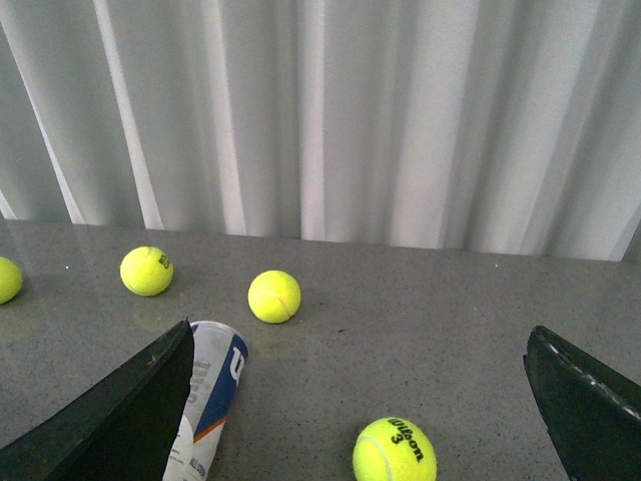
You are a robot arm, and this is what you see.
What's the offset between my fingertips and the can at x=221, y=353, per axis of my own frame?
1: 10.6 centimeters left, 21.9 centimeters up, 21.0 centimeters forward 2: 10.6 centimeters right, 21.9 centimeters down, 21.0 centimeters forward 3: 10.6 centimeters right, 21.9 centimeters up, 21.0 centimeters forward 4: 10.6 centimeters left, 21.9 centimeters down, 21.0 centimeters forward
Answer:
4
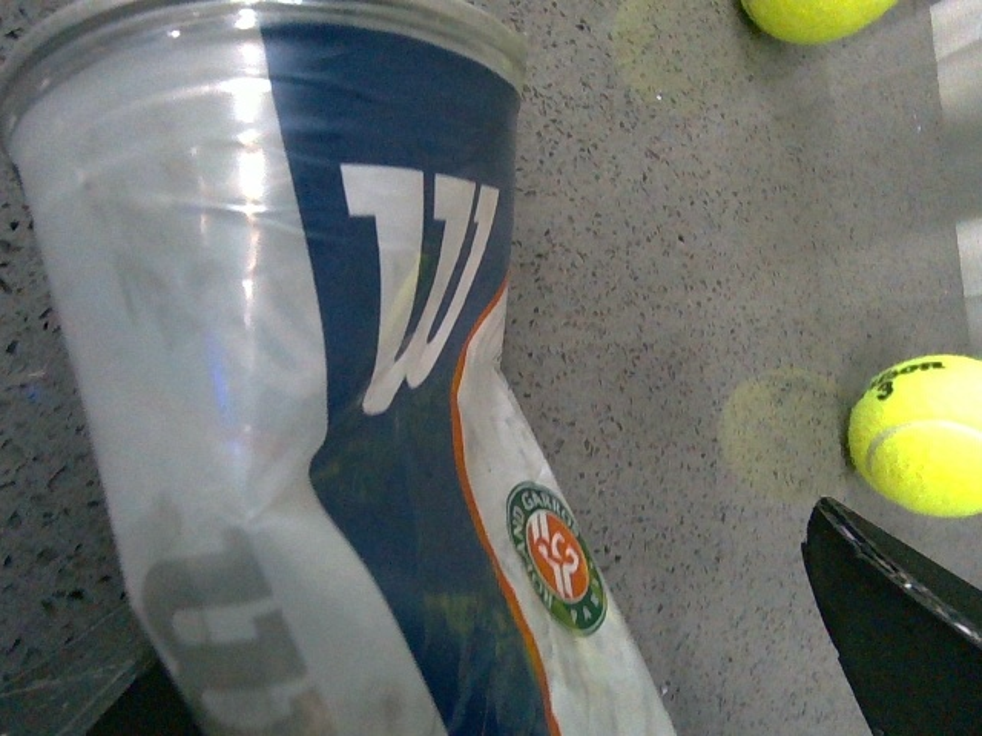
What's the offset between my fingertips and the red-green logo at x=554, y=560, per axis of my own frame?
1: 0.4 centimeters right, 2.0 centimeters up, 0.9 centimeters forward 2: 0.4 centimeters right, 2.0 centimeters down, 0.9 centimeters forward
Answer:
2
